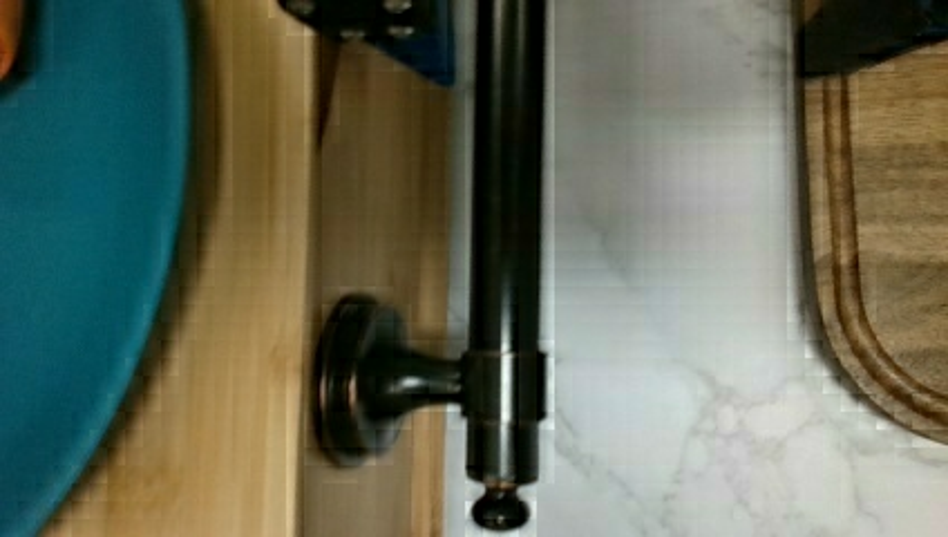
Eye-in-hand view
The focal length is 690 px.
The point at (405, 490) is 3.5 centimeters above the countertop.
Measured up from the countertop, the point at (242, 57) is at 13.2 centimeters.
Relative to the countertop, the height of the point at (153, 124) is 14.9 centimeters.
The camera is 28.0 centimeters above the countertop.
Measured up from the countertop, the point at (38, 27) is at 13.8 centimeters.
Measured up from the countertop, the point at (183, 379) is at 13.2 centimeters.
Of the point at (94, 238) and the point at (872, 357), the point at (872, 357) is lower.
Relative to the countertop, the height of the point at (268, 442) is 13.1 centimeters.
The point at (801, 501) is 0.0 centimeters above the countertop.
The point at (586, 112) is 0.0 centimeters above the countertop.
